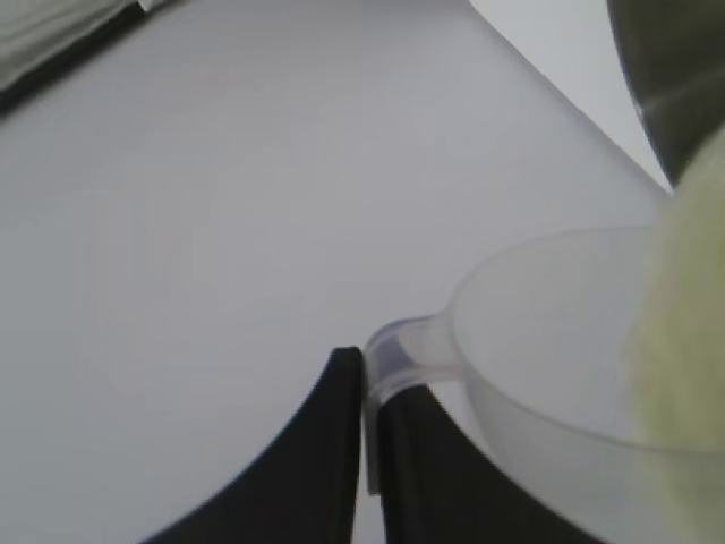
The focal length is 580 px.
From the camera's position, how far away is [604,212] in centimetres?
48.9

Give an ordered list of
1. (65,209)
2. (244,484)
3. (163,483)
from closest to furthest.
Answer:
(244,484) < (163,483) < (65,209)

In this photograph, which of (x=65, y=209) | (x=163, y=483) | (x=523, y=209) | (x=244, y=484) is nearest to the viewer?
(x=244, y=484)

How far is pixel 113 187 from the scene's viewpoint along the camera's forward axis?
622 millimetres

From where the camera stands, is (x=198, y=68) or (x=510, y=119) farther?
(x=198, y=68)

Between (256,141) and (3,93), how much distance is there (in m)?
0.357

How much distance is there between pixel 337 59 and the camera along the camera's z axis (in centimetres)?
66.8

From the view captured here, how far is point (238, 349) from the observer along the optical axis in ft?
1.643

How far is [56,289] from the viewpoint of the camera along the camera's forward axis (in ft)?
1.859

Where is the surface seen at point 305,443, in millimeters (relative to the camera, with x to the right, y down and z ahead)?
(-9, 27, 84)

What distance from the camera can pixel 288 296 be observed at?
0.520 meters

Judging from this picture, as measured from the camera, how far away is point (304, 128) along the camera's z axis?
619 mm

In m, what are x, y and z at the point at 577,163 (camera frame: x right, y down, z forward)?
(0.185, -0.083, 0.525)

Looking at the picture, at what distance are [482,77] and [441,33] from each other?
0.294 ft

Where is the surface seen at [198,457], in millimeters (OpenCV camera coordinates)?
(-132, 154, 453)

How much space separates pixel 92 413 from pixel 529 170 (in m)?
0.430

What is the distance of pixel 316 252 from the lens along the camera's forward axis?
53.7 centimetres

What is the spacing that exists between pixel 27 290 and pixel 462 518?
0.612 m

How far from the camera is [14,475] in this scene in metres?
0.465

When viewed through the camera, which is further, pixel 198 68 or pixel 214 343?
pixel 198 68

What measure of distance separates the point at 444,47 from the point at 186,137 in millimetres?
301

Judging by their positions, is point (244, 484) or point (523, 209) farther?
point (523, 209)

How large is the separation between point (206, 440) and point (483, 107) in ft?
1.315
